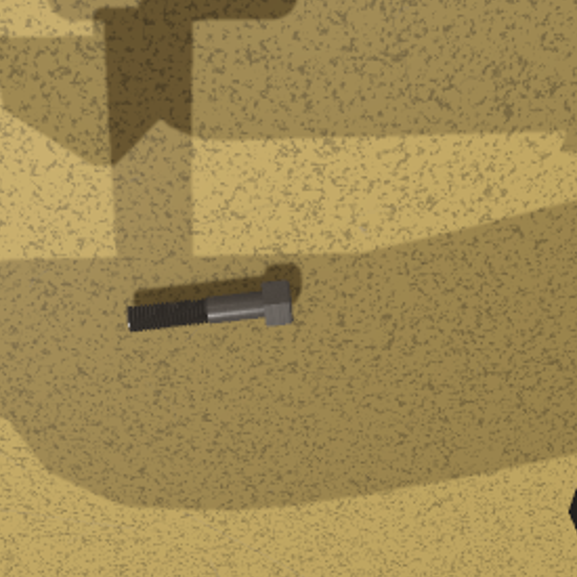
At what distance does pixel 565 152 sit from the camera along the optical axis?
0.463ft

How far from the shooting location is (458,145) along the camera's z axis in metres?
0.138

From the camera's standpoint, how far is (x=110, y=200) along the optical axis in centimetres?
13.7

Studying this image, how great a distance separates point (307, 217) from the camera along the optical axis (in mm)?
143

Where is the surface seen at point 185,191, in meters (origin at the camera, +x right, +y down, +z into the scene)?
(-0.021, -0.020, 0.138)

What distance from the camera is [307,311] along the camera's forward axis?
0.156 metres

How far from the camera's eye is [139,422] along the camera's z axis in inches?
6.62

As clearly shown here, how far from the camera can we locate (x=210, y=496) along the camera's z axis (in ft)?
0.603

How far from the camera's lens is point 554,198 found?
147 mm

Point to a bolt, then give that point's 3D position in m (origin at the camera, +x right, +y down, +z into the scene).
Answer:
[217,309], at (-0.015, 0.004, 0.145)
